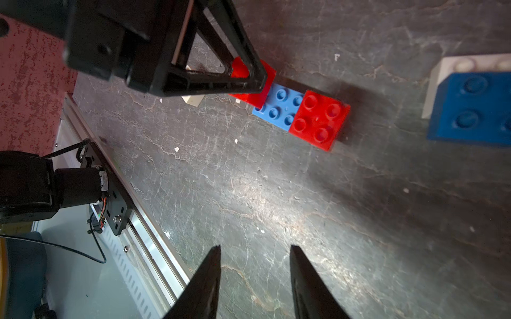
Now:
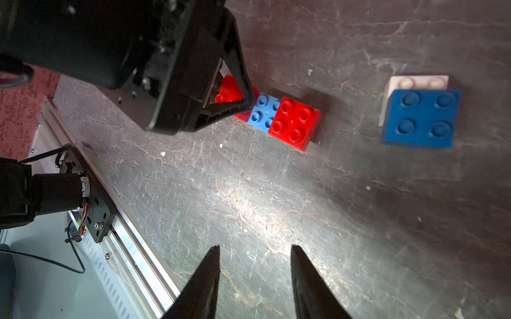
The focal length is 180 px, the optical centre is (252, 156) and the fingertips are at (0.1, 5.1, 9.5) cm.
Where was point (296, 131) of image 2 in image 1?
[322, 130]
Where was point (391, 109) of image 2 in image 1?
[446, 97]
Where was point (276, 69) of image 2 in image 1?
[296, 56]
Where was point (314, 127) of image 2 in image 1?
[343, 124]
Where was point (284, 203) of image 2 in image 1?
[305, 204]
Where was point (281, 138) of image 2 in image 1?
[305, 138]
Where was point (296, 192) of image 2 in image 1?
[319, 193]
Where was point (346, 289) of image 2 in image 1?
[377, 302]
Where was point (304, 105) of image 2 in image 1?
[332, 100]
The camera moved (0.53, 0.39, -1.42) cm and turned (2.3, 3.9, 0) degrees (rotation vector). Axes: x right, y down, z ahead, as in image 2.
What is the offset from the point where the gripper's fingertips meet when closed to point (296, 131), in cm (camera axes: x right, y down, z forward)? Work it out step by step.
Same point in image 1: (322, 130)
Lens distortion: small
Without the rotation = (322, 130) rotated by (-2.3, -3.9, 0) degrees = (308, 138)
Parallax in x = 308 - 296 = 12 px
Pixels from centre = 308 - 252 = 56 px
Depth = (focal length * move right - pixels from centre * move ahead) / parallax = (180 * 0.53 - 56 * (-1.42)) / 12 = (95.4 - (-79.52)) / 12 = 174.92 / 12 = 14.6 cm
Right of the camera: about 3.6 cm
Down from the camera: about -1.8 cm
Offset = (right, down, depth) - fingertips = (3.6, -1.8, 14.6) - (0.1, 5.1, 9.5) = (3.5, -6.9, 5.1) cm
Would closing now pinch that exact spot? no
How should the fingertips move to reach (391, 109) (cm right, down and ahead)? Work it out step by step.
Same point in image 1: (446, 97)
Lens distortion: small
Without the rotation = (446, 97) rotated by (-2.3, -3.9, 0) degrees = (419, 108)
Parallax in x = 419 - 391 = 28 px
Pixels from centre = 419 - 252 = 167 px
Depth = (focal length * move right - pixels from centre * move ahead) / parallax = (180 * 0.53 - 167 * (-1.42)) / 28 = (95.4 - (-237.14)) / 28 = 332.54 / 28 = 11.9 cm
Right of the camera: about 9.2 cm
Down from the camera: about -2.9 cm
Offset = (right, down, depth) - fingertips = (9.2, -2.9, 11.9) - (0.1, 5.1, 9.5) = (9.1, -8.0, 2.4) cm
Would closing now pinch that exact spot? no
